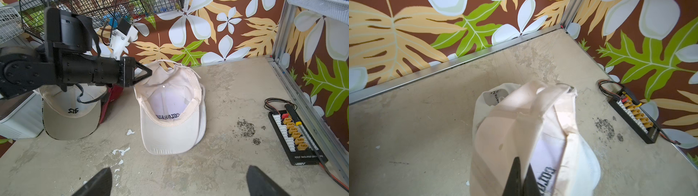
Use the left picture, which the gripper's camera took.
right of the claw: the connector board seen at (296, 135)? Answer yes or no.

Yes

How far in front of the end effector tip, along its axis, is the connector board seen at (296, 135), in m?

0.206 metres or so.

